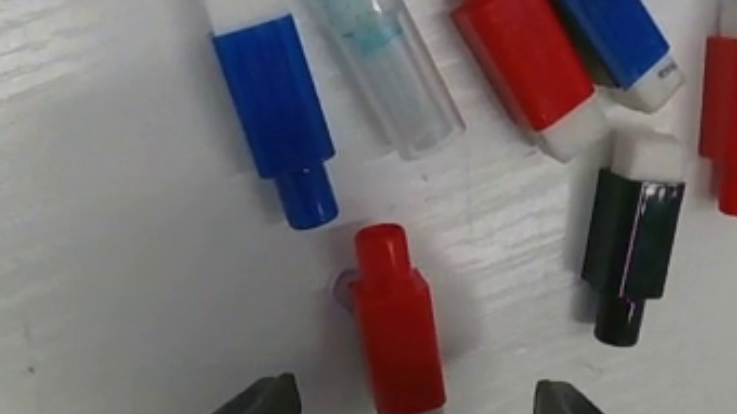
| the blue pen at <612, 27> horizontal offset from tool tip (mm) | right 33 |
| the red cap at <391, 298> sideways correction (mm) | left 4 |
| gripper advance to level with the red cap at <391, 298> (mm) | 10 |
